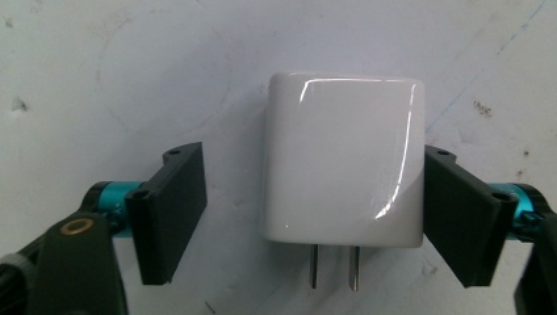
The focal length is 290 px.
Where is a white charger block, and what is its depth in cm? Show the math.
Position in the image: (343, 197)
Endpoints: (341, 245), (349, 74)
Size in the image = √((349 − 341)² + (245 − 74)²) = 171 px
True size ≈ 4.9 cm
Depth = focal length × true size / size in the image = 290 × 4.9 / 171 = 8.3 cm
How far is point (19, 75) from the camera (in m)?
0.105
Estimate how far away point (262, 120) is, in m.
0.106
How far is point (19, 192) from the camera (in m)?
0.100
